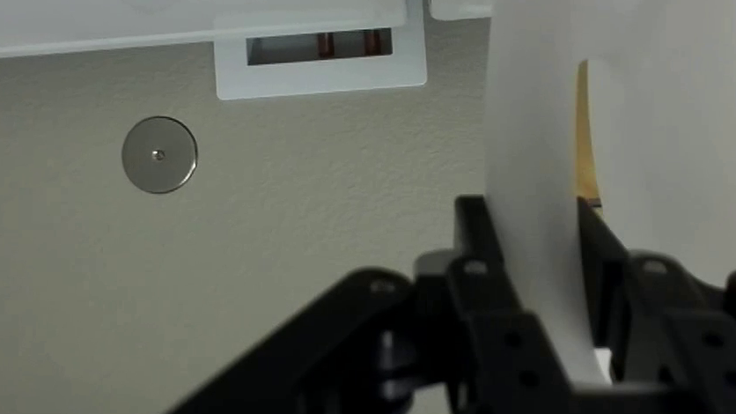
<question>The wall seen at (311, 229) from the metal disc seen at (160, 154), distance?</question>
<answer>21.3 centimeters</answer>
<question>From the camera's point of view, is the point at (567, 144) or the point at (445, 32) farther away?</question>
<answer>the point at (445, 32)</answer>
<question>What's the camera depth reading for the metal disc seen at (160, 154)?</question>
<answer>83.0 centimeters</answer>
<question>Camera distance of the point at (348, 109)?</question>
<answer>80.7 centimeters</answer>
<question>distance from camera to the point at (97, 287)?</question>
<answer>85.2 centimeters</answer>
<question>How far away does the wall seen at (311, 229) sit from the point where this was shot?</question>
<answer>82.0 centimeters</answer>
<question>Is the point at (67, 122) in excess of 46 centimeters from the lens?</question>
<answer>yes</answer>
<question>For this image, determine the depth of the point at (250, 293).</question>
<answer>83.3 centimeters</answer>
